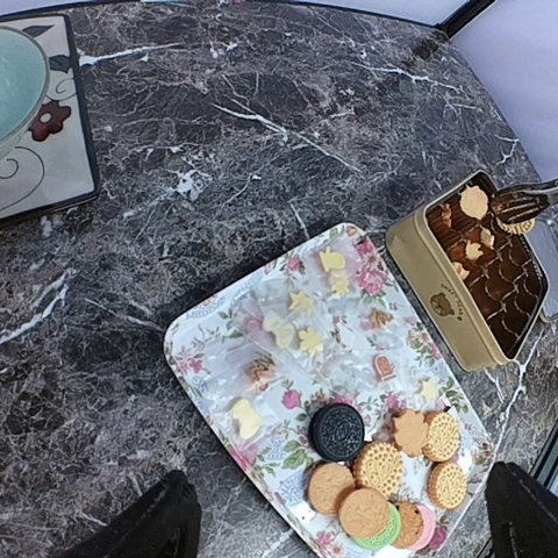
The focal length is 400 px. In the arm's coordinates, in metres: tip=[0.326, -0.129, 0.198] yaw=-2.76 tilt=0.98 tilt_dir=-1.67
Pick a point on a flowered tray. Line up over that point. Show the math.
Flowered tray: at (217, 343)
Spot straight below the gripper: (184, 458)
Error right in the picture: about 0.017 m
Error up in the picture: about 0.082 m
Picture right, in the arm's axes = (cos(yaw), sin(yaw)) = (cos(-2.76), sin(-2.76)) = (-0.928, -0.372)
Picture up, in the arm's axes = (-sin(yaw), cos(yaw)) = (0.372, -0.928)
Move = error right * picture right + error up * picture up = 0.017 * (-0.928, -0.372) + 0.082 * (0.372, -0.928) = (0.015, -0.082) m
Target = tip + move = (0.326, -0.129) + (0.015, -0.082) = (0.341, -0.211) m
Length of the move = sqrt(0.015^2 + (-0.082)^2) = 0.083 m
Lined up already (within 0.02 m)? 0.083 >= 0.02, so no
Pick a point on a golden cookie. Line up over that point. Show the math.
Golden cookie: at (377, 467)
Spot straight below the gripper: (184, 458)
Error right in the picture: about 0.148 m
Error up in the picture: about -0.007 m
Picture right, in the arm's axes = (cos(yaw), sin(yaw)) = (cos(-2.76), sin(-2.76)) = (-0.928, -0.372)
Picture up, in the arm's axes = (-sin(yaw), cos(yaw)) = (0.372, -0.928)
Move = error right * picture right + error up * picture up = 0.148 * (-0.928, -0.372) + (-0.007) * (0.372, -0.928) = (-0.140, -0.049) m
Target = tip + move = (0.326, -0.129) + (-0.140, -0.049) = (0.186, -0.178) m
Length of the move = sqrt((-0.140)^2 + (-0.049)^2) = 0.148 m
Lined up already (within 0.02 m)? 0.148 >= 0.02, so no
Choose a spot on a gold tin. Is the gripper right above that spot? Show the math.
Gold tin: at (486, 313)
Spot straight below the gripper: (184, 458)
Error right in the picture: about 0.269 m
Error up in the picture: about 0.134 m
Picture right, in the arm's axes = (cos(yaw), sin(yaw)) = (cos(-2.76), sin(-2.76)) = (-0.928, -0.372)
Picture up, in the arm's axes = (-sin(yaw), cos(yaw)) = (0.372, -0.928)
Move = error right * picture right + error up * picture up = 0.269 * (-0.928, -0.372) + 0.134 * (0.372, -0.928) = (-0.200, -0.224) m
Target = tip + move = (0.326, -0.129) + (-0.200, -0.224) = (0.126, -0.353) m
Length of the move = sqrt((-0.200)^2 + (-0.224)^2) = 0.300 m
Lined up (within 0.02 m)? 0.300 >= 0.02, so no
